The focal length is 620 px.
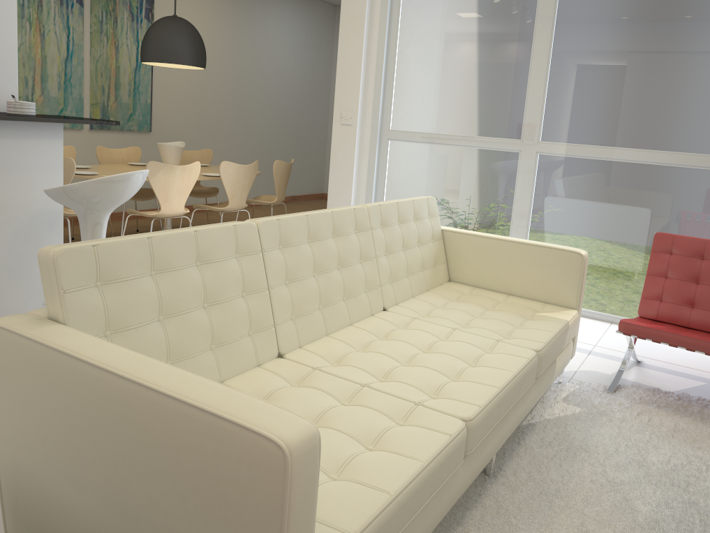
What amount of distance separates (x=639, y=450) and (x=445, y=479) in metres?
1.36

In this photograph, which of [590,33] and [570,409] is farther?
[590,33]

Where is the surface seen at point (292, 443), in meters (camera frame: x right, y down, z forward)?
(-0.11, 0.31, 1.11)

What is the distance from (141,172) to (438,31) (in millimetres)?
3103

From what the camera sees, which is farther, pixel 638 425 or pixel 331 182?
pixel 331 182

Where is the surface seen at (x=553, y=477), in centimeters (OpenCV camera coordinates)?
(77, 82, 245)

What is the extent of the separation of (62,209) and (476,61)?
327cm

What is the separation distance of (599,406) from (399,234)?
1.31 metres

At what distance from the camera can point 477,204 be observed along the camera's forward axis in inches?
197

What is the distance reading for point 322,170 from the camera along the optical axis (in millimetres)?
10476

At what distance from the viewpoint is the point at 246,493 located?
1.16 metres

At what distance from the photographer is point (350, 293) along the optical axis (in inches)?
105

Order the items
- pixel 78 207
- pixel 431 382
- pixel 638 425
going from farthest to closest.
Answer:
1. pixel 638 425
2. pixel 78 207
3. pixel 431 382

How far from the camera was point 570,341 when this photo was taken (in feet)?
10.5

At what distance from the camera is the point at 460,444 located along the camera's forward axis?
1829mm

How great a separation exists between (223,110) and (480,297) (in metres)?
5.95

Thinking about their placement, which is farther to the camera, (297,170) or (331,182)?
(297,170)

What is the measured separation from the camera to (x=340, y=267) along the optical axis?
8.69 feet

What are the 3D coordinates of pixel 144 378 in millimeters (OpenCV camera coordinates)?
(-431, 230, 1284)

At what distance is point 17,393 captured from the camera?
152cm

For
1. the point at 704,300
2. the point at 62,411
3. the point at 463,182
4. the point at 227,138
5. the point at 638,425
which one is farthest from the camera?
the point at 227,138

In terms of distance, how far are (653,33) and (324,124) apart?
6.69 meters

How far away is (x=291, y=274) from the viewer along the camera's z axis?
7.71ft
